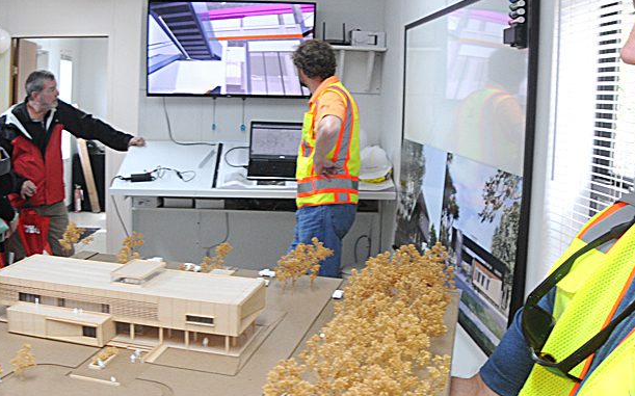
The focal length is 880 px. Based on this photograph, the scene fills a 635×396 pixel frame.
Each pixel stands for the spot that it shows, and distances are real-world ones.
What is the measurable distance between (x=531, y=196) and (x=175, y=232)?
4.16 metres

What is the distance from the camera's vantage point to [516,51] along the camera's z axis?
3.17m

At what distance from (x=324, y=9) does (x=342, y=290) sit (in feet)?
18.1

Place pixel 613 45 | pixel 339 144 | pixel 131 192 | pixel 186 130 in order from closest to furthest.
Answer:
1. pixel 613 45
2. pixel 339 144
3. pixel 131 192
4. pixel 186 130

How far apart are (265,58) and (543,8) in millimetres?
4482

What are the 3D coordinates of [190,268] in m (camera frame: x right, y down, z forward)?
(-0.30, 0.17, 2.13)

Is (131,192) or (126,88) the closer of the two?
(131,192)

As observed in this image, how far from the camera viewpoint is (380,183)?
6.45m

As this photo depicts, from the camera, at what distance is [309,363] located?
1.51m

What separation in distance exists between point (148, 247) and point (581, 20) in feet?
15.2

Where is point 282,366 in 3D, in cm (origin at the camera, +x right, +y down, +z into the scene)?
(-6, 27, 140)

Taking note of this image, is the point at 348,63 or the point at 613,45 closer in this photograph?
the point at 613,45

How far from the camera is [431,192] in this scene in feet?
15.5

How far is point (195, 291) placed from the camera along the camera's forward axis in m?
1.76

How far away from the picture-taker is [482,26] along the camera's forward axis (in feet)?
11.9

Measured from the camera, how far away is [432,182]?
4676mm

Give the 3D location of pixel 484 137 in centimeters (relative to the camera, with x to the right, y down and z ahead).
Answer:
(69, -25, 359)

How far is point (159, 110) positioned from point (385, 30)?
2.03m

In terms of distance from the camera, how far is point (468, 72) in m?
3.88

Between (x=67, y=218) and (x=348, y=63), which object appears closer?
(x=67, y=218)

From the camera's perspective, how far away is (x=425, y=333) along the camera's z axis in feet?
5.36

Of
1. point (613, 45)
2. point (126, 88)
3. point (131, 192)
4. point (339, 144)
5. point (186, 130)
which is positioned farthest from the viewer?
point (126, 88)

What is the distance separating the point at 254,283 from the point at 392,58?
508cm
